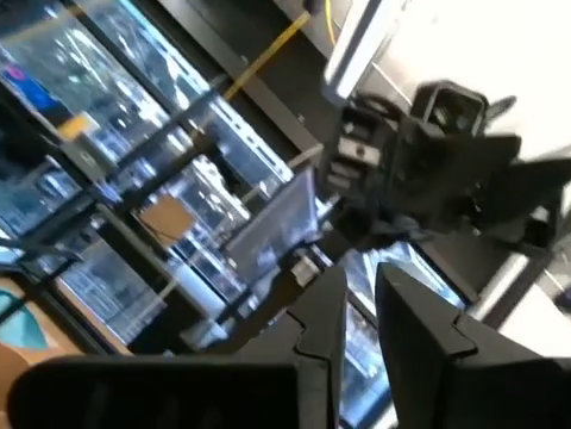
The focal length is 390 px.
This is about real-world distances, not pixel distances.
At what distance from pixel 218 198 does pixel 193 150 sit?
6.912 feet

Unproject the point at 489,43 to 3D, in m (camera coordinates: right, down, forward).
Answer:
(1.265, -1.061, 2.281)

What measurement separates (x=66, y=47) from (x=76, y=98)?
0.46 meters

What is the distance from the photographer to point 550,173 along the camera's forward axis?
0.659 ft

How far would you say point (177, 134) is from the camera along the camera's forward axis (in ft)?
11.15

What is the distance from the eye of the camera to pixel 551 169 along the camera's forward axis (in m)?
0.20

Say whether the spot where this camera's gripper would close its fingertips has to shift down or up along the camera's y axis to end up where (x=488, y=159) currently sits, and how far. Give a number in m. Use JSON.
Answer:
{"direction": "up", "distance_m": 0.050}

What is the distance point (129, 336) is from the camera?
107.8cm

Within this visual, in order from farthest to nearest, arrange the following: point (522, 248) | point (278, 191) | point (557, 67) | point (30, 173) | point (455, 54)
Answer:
point (30, 173) > point (455, 54) > point (557, 67) > point (278, 191) > point (522, 248)

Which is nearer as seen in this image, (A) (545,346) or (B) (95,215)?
(B) (95,215)

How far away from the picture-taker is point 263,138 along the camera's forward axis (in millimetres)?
3438

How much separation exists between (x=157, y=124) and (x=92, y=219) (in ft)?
8.06

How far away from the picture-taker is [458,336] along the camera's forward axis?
63mm

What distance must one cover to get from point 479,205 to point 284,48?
3512mm

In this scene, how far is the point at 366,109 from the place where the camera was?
253mm

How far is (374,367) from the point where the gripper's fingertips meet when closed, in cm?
353.4

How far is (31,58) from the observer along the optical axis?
344.0 centimetres

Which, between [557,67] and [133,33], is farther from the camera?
[133,33]

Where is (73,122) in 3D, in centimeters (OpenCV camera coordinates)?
(-107.1, -46.7, 204.0)

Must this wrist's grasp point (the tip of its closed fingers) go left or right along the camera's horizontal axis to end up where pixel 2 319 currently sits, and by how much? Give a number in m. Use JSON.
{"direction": "left", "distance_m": 0.361}

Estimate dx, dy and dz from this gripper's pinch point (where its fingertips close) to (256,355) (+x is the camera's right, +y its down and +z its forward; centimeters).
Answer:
(-2.4, 0.1, -4.9)

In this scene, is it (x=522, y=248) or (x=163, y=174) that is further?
(x=163, y=174)

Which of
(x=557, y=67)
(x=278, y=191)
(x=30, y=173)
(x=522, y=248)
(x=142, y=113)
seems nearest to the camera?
(x=522, y=248)

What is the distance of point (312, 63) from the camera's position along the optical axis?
135.44 inches

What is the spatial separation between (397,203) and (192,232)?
119.4cm

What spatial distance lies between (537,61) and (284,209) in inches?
76.95

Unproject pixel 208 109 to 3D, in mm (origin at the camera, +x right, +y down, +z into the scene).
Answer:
(-668, -926, 3463)
